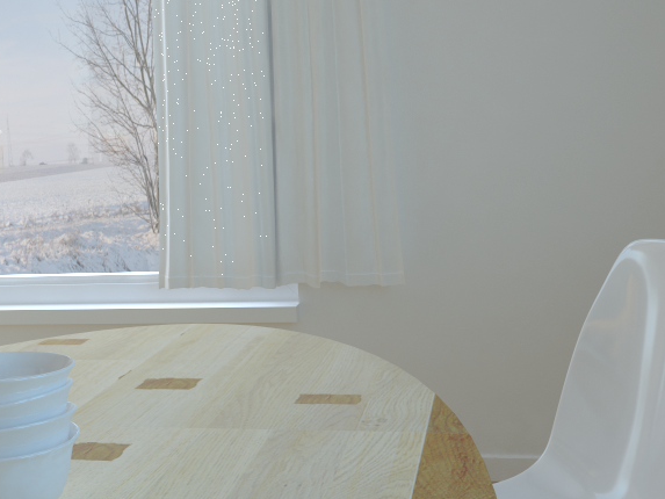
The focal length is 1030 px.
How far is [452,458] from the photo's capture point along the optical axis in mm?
1226

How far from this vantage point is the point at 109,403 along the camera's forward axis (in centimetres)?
151

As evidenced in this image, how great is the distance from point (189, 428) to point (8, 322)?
7.33ft

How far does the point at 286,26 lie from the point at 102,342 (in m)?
1.49

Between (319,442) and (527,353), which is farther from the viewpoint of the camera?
(527,353)

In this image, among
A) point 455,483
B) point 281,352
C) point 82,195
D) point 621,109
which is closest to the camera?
point 455,483

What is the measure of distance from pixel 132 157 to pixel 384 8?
99 cm

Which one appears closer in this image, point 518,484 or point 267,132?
point 518,484

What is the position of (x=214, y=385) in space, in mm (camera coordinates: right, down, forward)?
(-182, 207, 1590)

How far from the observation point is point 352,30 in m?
3.10

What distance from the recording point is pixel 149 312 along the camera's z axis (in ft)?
10.9

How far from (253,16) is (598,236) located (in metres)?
1.22

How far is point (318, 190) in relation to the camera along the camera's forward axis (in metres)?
3.12

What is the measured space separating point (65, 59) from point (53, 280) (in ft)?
2.50

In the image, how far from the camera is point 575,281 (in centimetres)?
316

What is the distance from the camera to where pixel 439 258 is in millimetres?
3213

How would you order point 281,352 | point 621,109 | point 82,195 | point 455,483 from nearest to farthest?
point 455,483 < point 281,352 < point 621,109 < point 82,195

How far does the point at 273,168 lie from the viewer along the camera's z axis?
322 cm

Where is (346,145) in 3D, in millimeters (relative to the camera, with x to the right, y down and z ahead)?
(43, -317, 3138)

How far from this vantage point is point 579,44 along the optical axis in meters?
3.06

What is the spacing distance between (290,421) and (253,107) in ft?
6.14

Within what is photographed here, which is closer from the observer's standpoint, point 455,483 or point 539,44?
point 455,483

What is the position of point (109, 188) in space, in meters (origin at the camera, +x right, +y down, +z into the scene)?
(-0.76, -0.20, 3.45)
